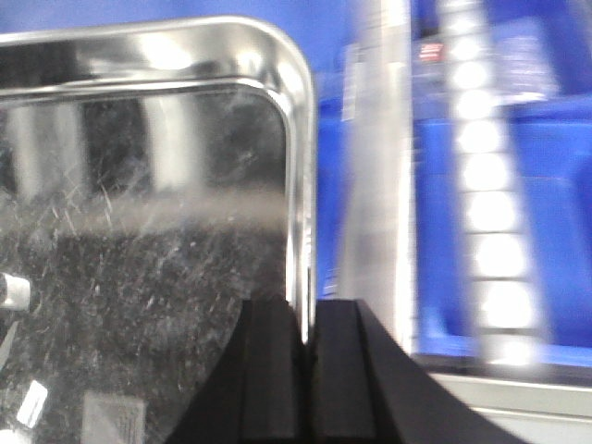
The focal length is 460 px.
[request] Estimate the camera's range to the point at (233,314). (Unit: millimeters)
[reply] 145 mm
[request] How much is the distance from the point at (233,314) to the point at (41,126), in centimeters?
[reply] 10.3 cm
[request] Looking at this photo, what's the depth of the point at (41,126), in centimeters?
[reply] 17.3 cm
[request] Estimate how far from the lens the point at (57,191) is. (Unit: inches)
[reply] 6.4 in
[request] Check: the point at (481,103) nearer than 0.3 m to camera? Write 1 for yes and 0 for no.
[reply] 0
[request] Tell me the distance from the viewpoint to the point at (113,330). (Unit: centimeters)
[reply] 14.7 cm
